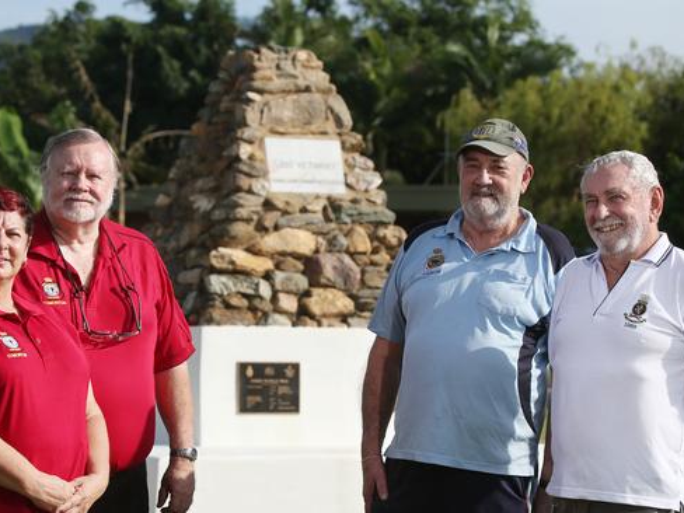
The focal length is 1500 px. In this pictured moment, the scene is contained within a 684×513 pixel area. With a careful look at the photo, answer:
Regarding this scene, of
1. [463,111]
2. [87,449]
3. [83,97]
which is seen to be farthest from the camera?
[83,97]

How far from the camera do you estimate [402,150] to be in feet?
134

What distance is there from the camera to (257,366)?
831 centimetres

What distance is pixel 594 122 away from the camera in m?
35.9

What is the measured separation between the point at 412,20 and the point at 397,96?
8134mm

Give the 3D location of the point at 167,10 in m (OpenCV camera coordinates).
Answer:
(-5.00, -7.05, 42.86)

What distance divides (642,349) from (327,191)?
19.8 feet

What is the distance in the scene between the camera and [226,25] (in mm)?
42857

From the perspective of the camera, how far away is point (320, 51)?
39.3 metres

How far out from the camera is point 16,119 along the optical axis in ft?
94.2

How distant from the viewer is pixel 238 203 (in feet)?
31.8

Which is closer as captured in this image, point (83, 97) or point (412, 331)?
point (412, 331)

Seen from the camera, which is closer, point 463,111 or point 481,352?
point 481,352

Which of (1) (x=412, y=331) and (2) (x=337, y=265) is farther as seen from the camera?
(2) (x=337, y=265)

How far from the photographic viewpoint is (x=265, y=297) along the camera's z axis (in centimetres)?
963

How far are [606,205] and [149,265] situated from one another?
1.51 metres

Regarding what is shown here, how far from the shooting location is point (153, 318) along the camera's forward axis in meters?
4.76

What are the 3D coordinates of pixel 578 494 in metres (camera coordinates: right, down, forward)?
(0.65, 0.66, 4.15)

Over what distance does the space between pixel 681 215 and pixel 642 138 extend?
497 cm

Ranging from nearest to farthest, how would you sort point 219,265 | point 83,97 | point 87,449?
point 87,449 → point 219,265 → point 83,97

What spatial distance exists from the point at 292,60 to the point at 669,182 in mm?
23582

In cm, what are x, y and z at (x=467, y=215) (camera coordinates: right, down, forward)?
(38, -13, 459)

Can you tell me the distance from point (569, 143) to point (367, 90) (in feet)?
18.6
